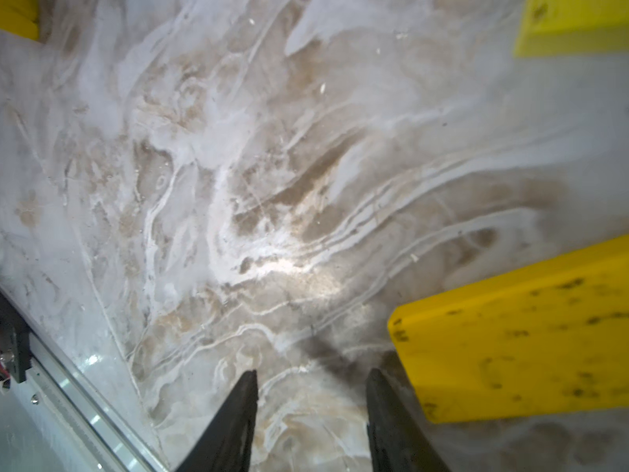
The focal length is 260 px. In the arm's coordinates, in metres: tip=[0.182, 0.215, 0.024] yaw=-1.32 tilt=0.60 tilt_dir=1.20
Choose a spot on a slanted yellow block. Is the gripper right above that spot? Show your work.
Slanted yellow block: at (9, 17)
Going straight down, the gripper lands at: (329, 365)
Gap right in the picture ≈ -0.208 m
Gap up in the picture ≈ 0.164 m
Picture right, in the arm's axes = (cos(yaw), sin(yaw)) = (cos(-1.32), sin(-1.32)) = (0.248, -0.969)
Picture up, in the arm's axes = (-sin(yaw), cos(yaw)) = (0.969, 0.248)
Move = gap right × picture right + gap up × picture up = -0.208 × (0.248, -0.969) + 0.164 × (0.969, 0.248) = (0.107, 0.242) m
New position = tip + move = (0.182, 0.215) + (0.107, 0.242) = (0.289, 0.457) m
Length of the move = √(0.107² + 0.242²) = 0.265 m
Lined up (within 0.02 m)? 0.265 ≥ 0.02, so no
